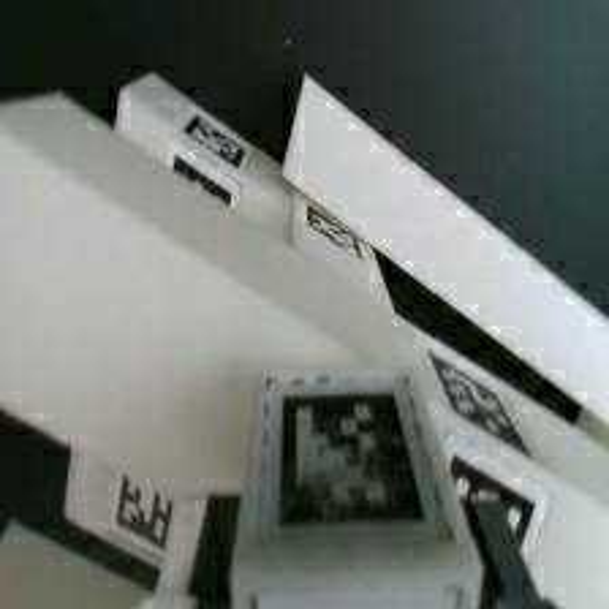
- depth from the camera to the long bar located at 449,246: 155 millimeters
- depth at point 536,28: 172 millimeters
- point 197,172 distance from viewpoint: 147 millimeters
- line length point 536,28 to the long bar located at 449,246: 66 millimeters
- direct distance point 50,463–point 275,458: 178 millimeters
